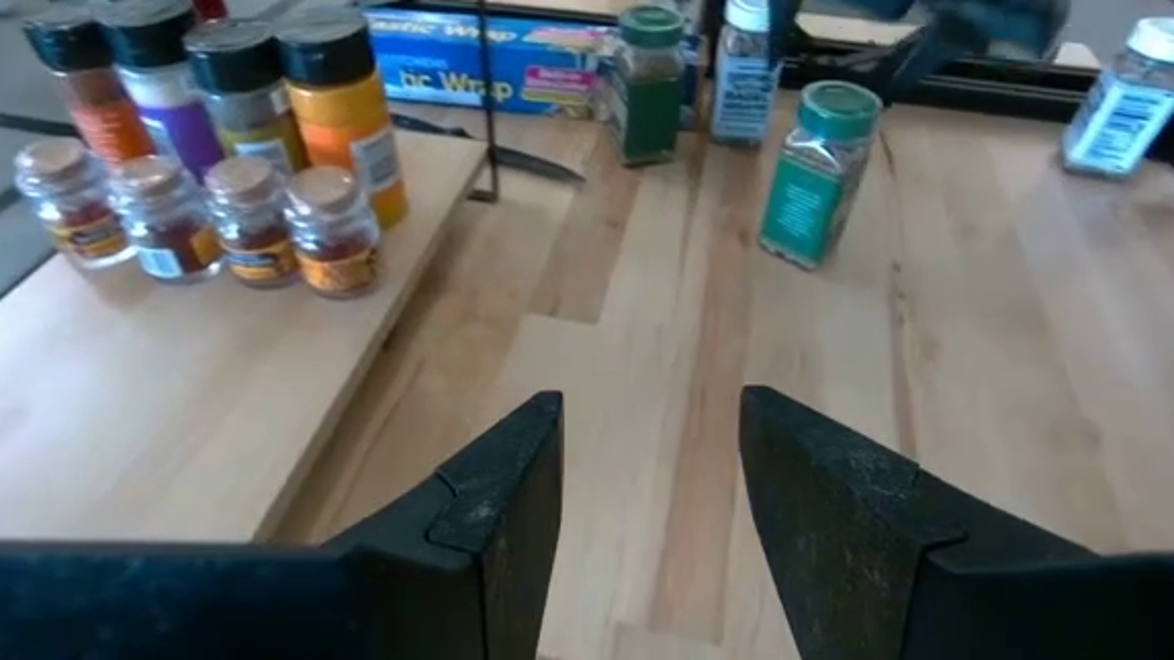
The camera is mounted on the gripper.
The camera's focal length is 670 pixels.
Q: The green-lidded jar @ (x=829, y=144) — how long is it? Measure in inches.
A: 4.3 inches
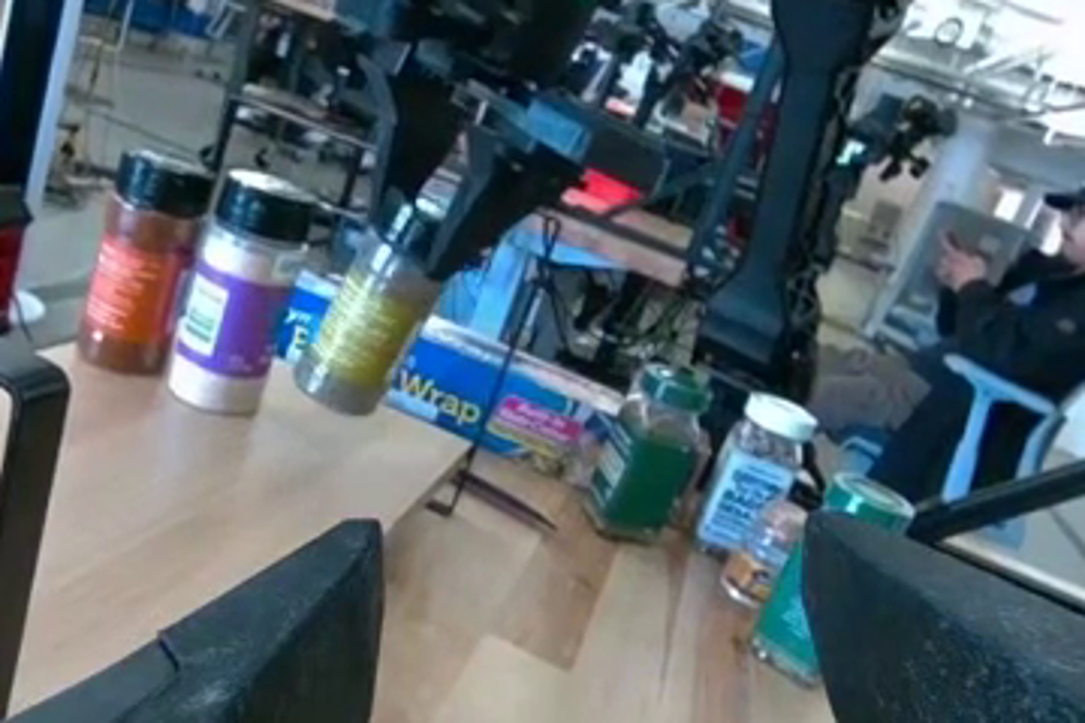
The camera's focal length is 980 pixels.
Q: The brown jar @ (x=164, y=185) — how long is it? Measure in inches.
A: 4.2 inches
